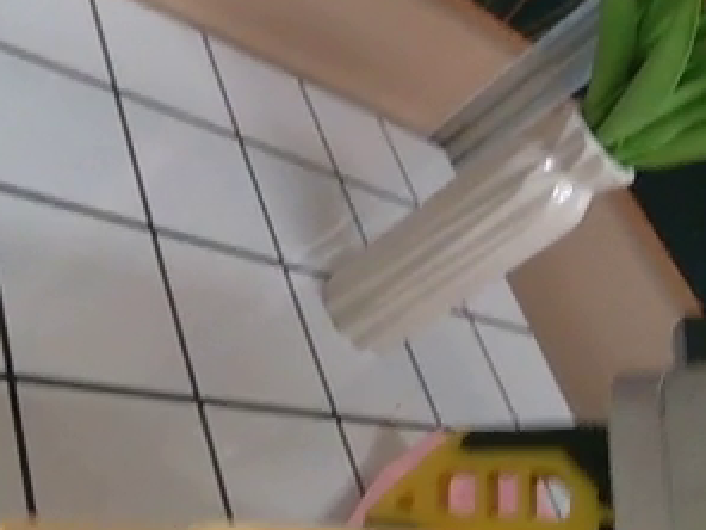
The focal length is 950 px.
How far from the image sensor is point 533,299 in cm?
82.1

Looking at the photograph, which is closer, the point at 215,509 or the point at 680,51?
the point at 215,509

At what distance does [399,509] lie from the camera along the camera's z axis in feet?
0.811

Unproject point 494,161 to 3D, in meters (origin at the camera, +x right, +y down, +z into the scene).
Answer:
(0.075, -0.056, 0.514)

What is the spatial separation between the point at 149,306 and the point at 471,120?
1.691 feet

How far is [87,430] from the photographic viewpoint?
37.8 cm

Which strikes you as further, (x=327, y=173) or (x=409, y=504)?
(x=327, y=173)

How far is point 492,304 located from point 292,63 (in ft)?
0.806

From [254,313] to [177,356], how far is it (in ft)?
0.240

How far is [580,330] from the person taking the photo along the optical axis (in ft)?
2.668

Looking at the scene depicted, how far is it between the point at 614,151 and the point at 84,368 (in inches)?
11.11

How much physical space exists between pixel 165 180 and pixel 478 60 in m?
0.421

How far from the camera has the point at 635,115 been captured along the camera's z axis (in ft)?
1.539

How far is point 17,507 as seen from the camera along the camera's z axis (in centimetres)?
33.4

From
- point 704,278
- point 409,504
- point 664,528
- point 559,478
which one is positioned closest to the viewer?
point 664,528

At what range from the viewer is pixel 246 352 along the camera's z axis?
0.487 meters

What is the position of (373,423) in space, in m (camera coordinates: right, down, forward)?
(0.011, 0.089, 0.537)

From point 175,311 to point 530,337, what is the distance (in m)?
0.389

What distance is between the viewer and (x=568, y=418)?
0.735m

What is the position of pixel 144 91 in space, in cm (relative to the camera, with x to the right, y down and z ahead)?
(-12.5, -10.4, 55.5)

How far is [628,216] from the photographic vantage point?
0.816 m

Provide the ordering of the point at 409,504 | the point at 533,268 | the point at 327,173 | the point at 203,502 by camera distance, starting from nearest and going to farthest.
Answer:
the point at 409,504
the point at 203,502
the point at 327,173
the point at 533,268
